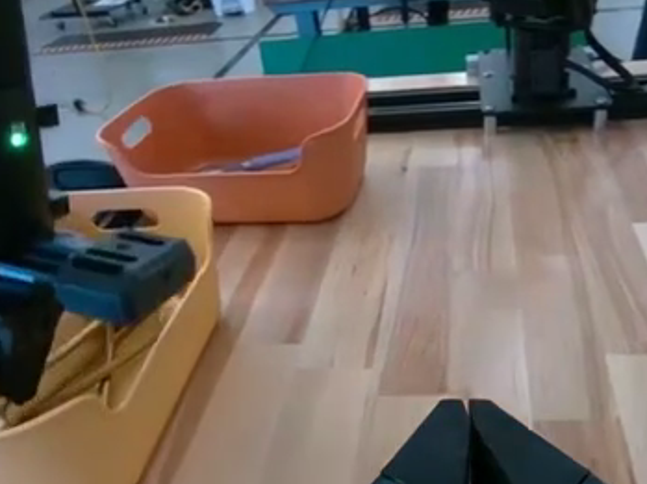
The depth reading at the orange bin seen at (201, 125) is 22.6 in.
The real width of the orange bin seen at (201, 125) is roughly 8.0 in.
